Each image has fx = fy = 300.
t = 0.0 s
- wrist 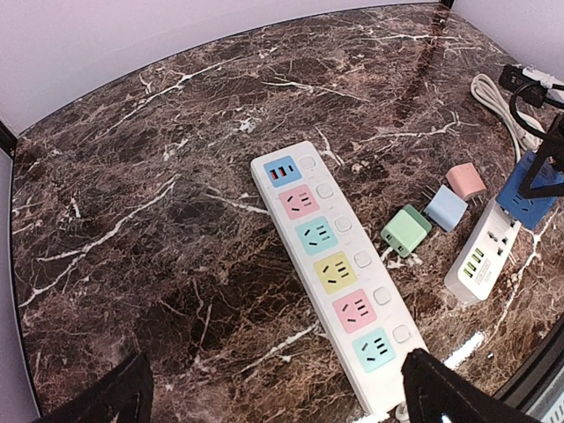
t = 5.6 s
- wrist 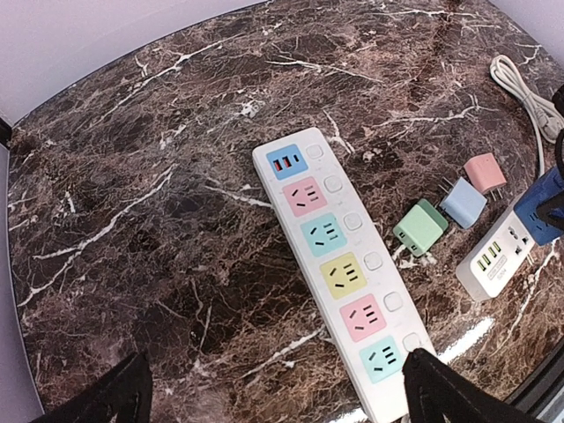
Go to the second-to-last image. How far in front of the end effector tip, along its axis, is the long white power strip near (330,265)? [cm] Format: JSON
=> {"value_cm": 18.0}
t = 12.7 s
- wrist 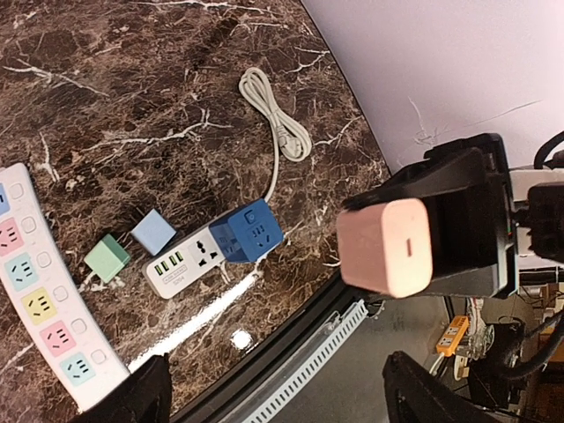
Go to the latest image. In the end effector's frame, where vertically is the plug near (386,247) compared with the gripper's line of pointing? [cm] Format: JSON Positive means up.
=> {"up_cm": 2.4}
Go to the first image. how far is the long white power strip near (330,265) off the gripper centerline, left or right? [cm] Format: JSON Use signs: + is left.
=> {"left_cm": -5.1}
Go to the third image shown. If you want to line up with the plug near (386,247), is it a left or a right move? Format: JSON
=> {"value": "right"}
